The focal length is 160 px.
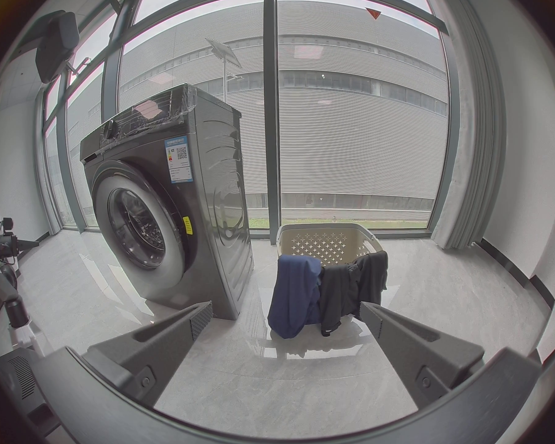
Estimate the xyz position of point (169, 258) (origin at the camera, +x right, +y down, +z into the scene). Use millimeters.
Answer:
(-332, 111, 432)

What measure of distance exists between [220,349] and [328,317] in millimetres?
436

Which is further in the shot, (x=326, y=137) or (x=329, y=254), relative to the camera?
(x=326, y=137)

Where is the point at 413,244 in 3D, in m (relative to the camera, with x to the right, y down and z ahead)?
(1.124, 0.188, 1.060)

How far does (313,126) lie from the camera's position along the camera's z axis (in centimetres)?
95.4

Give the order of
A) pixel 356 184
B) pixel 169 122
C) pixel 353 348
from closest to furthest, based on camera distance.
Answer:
pixel 169 122 < pixel 353 348 < pixel 356 184

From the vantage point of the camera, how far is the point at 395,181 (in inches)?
41.50

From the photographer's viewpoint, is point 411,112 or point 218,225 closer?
point 218,225

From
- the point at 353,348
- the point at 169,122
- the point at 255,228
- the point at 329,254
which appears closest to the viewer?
the point at 169,122

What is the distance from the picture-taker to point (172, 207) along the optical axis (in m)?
0.380

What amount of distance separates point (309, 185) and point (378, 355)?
1.058 meters

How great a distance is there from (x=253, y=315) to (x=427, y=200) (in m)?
1.624

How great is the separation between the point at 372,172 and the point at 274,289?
1073 mm

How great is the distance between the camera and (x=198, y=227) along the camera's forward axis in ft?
1.355

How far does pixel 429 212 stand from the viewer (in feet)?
3.697

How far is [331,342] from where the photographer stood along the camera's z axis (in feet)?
1.694

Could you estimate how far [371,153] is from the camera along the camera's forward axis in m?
0.990

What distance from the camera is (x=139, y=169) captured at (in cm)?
33.3

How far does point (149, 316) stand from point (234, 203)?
2.353ft

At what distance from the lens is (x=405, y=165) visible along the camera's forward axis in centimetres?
99.2

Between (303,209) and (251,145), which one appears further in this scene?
(303,209)

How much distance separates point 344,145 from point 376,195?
1.518ft

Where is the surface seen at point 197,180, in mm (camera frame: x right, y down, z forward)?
(-196, -101, 362)
